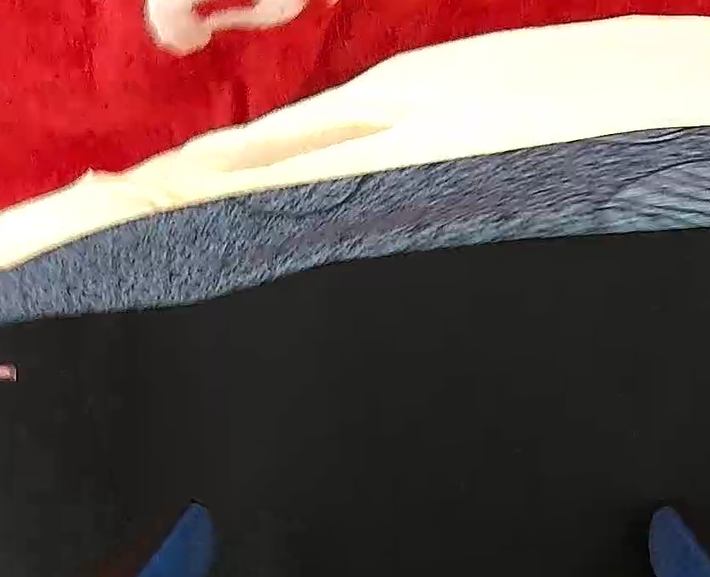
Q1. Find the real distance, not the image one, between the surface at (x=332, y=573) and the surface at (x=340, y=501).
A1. I'd say 2 cm.

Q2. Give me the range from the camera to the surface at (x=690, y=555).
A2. It's about 8 cm away.

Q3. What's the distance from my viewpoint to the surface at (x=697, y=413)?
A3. The camera is 11 cm from the surface at (x=697, y=413).

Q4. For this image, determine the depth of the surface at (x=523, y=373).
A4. Roughly 13 cm.

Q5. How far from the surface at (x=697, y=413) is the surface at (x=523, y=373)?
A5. Just about 5 cm.

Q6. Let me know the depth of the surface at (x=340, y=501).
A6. Estimated at 14 cm.

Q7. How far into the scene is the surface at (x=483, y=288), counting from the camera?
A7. Roughly 13 cm from the viewpoint.

